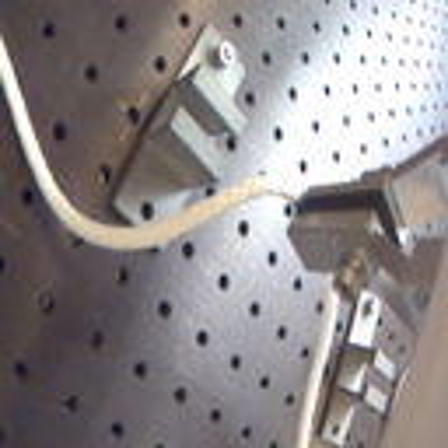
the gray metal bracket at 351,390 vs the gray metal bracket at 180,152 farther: gray metal bracket at 351,390
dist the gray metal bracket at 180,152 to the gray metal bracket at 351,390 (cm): 16.4
